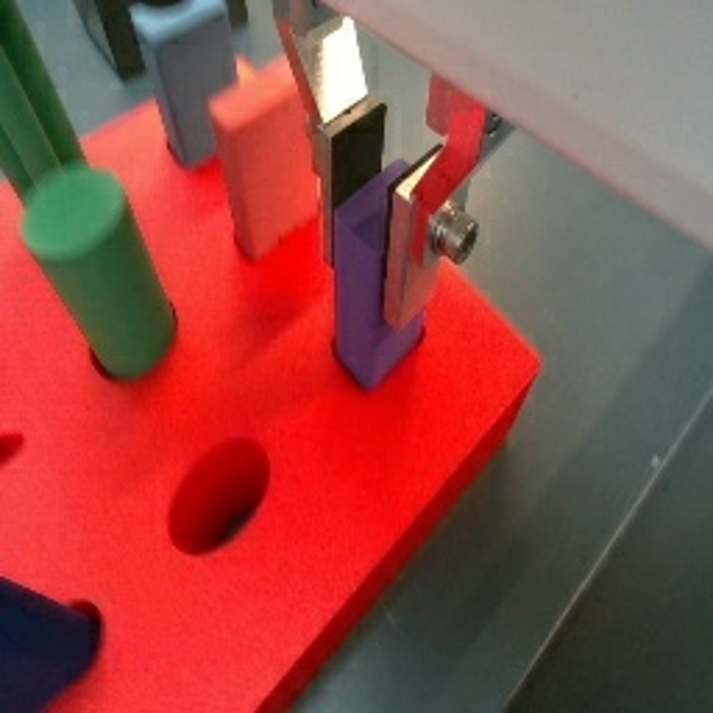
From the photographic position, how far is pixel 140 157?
0.234 meters

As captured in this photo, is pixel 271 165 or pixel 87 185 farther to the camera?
pixel 271 165

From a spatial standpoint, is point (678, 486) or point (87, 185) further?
point (678, 486)

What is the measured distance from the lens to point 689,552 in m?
0.156

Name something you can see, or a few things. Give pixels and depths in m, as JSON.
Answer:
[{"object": "green peg", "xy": [98, 265], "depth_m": 0.144}, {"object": "red board", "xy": [421, 488], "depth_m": 0.157}, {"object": "pink block", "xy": [257, 168], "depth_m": 0.184}, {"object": "dark blue block", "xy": [34, 641], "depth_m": 0.111}, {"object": "grey-blue block", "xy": [190, 71], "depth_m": 0.210}]

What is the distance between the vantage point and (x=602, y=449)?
0.212 meters

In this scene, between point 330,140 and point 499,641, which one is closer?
point 330,140

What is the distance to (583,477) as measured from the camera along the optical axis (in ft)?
0.676

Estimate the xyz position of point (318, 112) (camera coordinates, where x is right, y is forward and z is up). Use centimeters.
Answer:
(-0.8, 12.5, 5.3)

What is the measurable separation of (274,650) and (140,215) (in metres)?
0.166

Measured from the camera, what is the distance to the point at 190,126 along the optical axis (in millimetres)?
223

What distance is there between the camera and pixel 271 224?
0.203m

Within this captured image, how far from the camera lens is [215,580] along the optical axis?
0.143 metres

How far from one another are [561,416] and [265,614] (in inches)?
6.38

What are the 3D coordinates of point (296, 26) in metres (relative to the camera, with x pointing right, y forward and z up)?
(-0.013, 0.113, 0.065)

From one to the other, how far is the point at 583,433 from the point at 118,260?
21.4 centimetres

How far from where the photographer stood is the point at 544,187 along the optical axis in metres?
0.293

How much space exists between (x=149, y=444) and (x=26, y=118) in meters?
0.110
